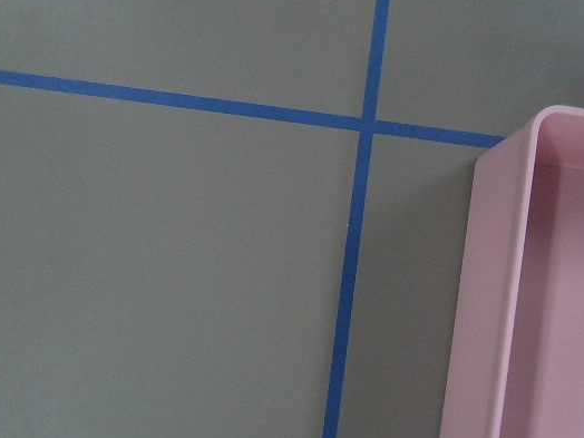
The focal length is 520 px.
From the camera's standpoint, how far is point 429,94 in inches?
15.12

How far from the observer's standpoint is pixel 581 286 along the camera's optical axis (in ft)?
1.25

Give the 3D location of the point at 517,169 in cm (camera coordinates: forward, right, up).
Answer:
(29.6, 12.7, 2.8)

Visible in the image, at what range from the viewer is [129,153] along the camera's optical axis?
0.37m

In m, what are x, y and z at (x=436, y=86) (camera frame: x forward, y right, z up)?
(0.385, 0.107, 0.098)

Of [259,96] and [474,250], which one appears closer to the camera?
[474,250]

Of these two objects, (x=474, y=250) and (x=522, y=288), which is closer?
(x=474, y=250)

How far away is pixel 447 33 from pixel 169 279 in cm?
27.3

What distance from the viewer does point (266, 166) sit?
37.8 centimetres

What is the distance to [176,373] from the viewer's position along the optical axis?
37.1cm

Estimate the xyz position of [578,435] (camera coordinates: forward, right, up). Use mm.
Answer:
(378, 204, -154)

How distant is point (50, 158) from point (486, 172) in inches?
12.13

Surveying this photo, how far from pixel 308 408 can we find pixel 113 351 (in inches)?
5.72

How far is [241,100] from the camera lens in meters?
0.38

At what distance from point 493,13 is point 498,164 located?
133 millimetres

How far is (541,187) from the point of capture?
15.03 inches

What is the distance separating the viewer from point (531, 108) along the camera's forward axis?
387 millimetres

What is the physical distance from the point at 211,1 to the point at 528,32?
0.780 ft

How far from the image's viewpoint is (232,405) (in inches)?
14.65

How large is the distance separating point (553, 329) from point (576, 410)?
6.0cm
